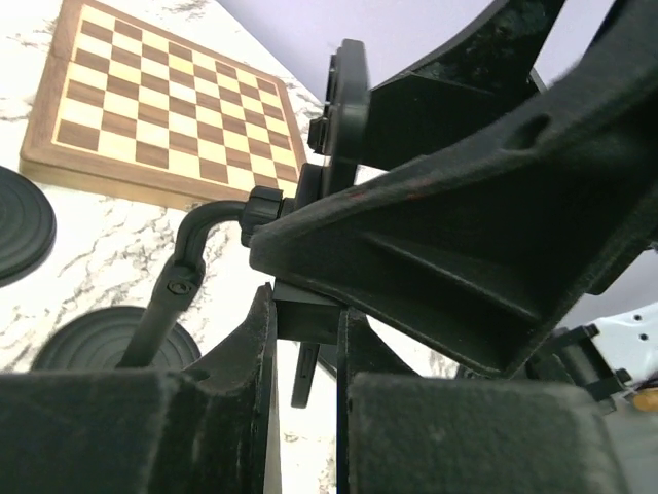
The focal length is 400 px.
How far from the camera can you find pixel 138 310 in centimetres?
30.8

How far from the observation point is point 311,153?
588 mm

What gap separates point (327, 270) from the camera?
11.5cm

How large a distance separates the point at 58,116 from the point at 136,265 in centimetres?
15.0

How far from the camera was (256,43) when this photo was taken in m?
0.700

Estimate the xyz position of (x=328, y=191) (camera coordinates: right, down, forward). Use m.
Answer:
(-0.001, -0.017, 0.115)

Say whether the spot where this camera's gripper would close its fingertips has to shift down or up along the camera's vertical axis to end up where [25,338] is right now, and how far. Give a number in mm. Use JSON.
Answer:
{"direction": "down", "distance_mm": 38}

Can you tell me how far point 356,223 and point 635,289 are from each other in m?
0.746

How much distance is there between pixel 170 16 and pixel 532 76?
61.9 centimetres

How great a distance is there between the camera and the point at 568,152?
0.074m

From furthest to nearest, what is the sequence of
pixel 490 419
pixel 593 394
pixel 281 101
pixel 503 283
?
pixel 281 101, pixel 593 394, pixel 503 283, pixel 490 419

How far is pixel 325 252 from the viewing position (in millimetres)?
111

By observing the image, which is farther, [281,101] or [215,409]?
[281,101]

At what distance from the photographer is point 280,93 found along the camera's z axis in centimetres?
59.2

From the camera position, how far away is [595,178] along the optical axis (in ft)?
0.250

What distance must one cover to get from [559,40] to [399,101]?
20.93 inches

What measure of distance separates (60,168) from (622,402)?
2.852 feet

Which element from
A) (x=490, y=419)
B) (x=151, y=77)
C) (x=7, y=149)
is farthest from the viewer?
(x=151, y=77)

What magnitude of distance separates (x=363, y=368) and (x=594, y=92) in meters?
0.066

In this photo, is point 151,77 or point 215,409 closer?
point 215,409

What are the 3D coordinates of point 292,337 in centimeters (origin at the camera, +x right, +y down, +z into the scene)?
(-1.0, 2.1, 10.0)

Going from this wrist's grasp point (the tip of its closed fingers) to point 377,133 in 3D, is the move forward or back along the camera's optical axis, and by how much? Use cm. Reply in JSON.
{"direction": "forward", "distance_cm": 2.3}

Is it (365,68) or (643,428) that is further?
(643,428)

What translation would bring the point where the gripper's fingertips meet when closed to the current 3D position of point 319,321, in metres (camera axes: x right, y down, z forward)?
(0.003, 0.001, -0.037)

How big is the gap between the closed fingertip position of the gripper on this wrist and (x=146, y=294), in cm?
23.2

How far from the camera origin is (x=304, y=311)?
12.1cm

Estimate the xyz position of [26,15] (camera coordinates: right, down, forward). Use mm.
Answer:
(-332, -256, 434)
